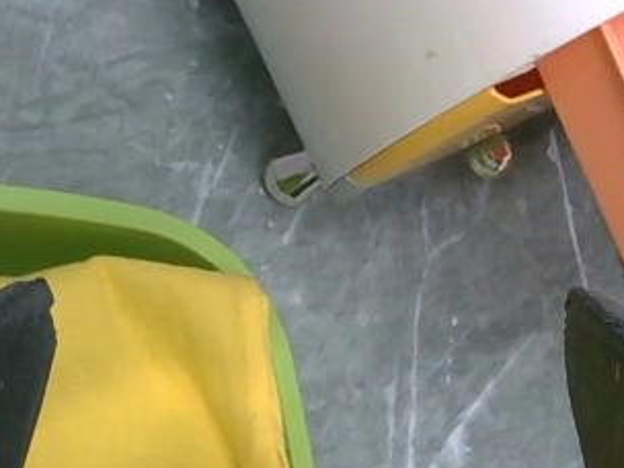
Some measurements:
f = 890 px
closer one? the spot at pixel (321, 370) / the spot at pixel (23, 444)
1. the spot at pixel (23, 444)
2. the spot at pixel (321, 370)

1. the spot at pixel (23, 444)

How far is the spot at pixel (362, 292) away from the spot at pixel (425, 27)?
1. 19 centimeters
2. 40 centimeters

1. 19 centimeters

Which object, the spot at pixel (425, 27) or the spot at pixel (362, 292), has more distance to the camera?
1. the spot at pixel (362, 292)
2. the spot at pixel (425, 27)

1. the spot at pixel (362, 292)

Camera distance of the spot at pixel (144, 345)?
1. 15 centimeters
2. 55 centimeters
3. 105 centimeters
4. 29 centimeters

4. 29 centimeters

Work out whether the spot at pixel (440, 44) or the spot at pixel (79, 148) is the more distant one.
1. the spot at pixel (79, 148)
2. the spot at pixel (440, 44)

1. the spot at pixel (79, 148)

